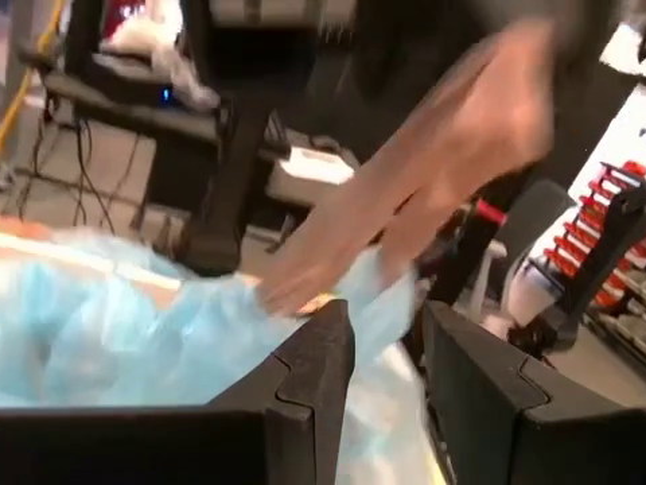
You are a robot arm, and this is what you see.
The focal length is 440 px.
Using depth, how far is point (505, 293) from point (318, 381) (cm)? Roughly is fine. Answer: 229 cm.
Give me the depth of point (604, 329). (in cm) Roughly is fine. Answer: 346 cm.
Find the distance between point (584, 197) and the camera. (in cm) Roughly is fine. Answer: 347 cm.
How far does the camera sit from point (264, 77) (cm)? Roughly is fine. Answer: 16 cm.
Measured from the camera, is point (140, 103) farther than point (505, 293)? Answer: Nope.
